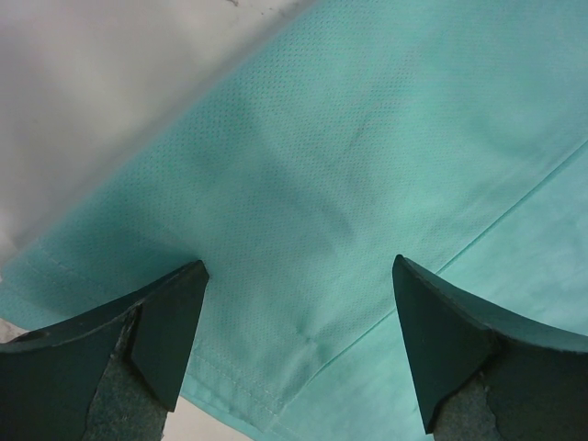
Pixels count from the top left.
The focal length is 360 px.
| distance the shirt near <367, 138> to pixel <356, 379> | 0.144 m |
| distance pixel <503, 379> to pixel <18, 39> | 0.150 m |
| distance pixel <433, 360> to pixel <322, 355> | 0.101 m |
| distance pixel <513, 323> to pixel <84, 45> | 0.139 m |
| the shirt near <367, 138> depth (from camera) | 0.151 m |
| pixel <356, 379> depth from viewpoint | 0.214 m |
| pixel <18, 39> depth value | 0.103 m |
